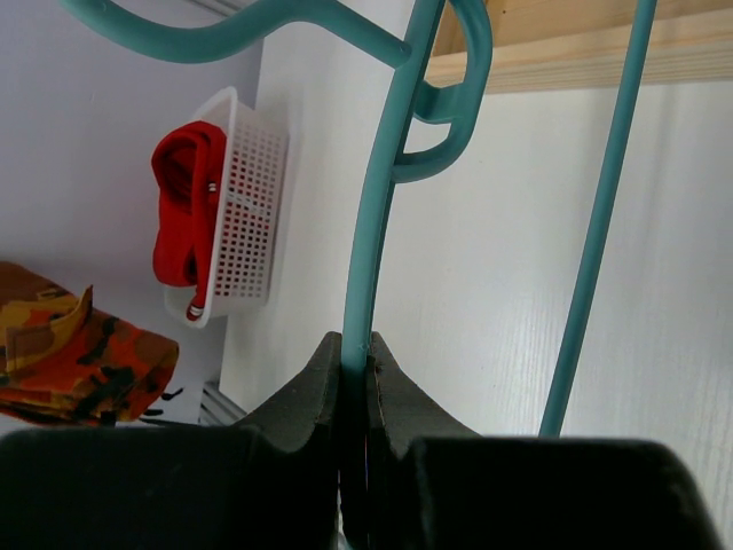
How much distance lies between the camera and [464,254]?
0.398 meters

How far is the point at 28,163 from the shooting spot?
0.700 metres

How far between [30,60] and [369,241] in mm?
849

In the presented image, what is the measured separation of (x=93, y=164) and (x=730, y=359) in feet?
2.854

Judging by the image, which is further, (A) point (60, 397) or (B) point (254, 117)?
(B) point (254, 117)

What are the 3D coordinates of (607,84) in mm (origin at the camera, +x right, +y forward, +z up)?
(165, 305, 134)

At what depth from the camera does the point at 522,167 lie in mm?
359

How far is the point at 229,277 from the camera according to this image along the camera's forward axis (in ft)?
2.084

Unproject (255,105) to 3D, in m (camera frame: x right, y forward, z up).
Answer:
(-0.204, 0.824, 0.319)

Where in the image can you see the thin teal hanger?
(387, 194)

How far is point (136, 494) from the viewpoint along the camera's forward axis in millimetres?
31

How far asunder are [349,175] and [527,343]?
313 millimetres

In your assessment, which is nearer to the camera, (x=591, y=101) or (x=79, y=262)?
(x=591, y=101)

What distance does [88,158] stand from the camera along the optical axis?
0.749 m

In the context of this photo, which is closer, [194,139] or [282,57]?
[194,139]

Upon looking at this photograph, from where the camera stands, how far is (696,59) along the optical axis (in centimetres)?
24.5

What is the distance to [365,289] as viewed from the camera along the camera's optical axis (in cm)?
10.8

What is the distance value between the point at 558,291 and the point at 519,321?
0.039 m
